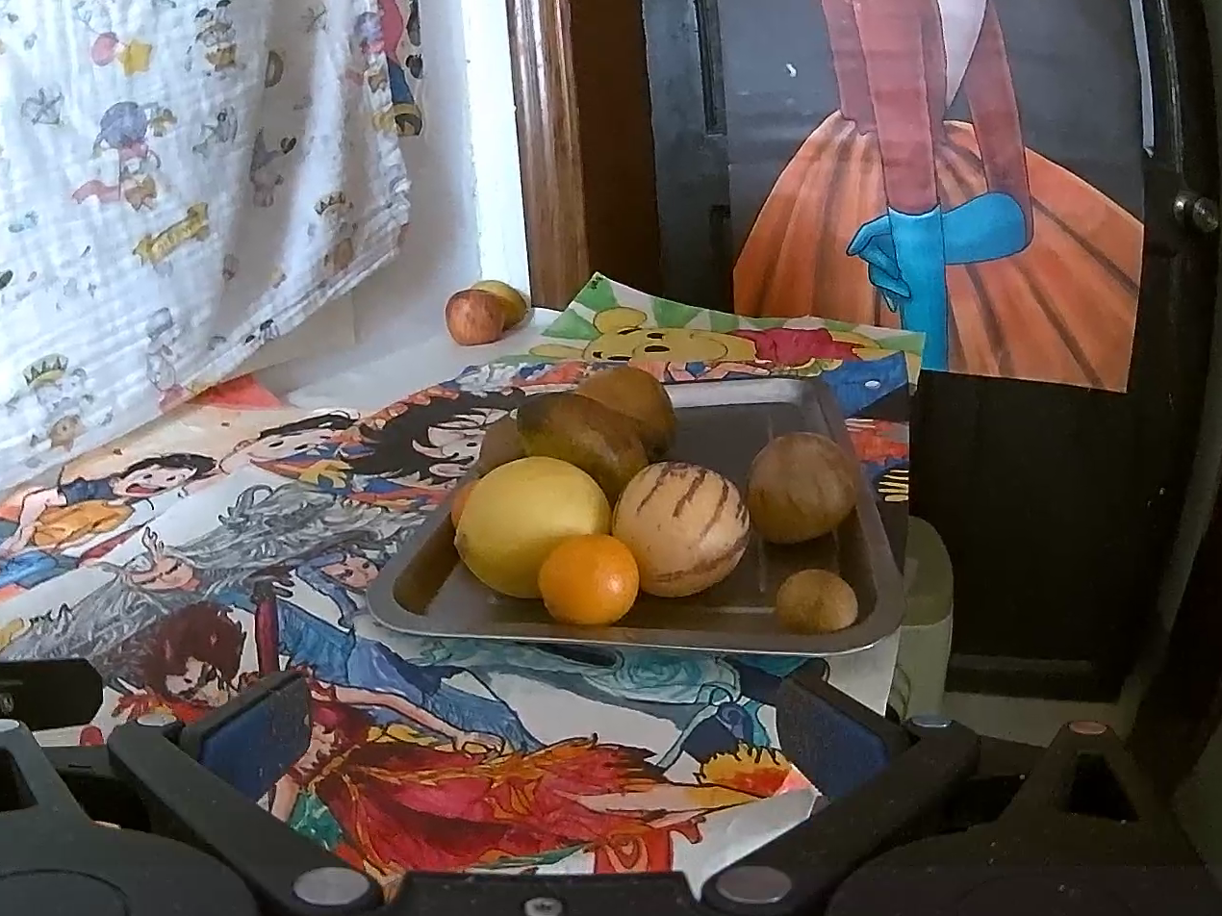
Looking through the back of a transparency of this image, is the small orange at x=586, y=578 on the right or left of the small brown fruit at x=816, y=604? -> Right.
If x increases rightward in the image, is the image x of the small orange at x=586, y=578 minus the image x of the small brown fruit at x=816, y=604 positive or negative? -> Negative.
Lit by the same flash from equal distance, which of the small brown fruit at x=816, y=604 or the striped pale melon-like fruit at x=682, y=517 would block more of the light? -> The striped pale melon-like fruit.
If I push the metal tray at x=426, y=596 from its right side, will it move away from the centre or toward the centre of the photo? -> Away from the centre.
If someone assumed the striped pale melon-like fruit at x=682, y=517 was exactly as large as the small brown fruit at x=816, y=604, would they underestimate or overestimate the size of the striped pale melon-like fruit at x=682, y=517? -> Underestimate.
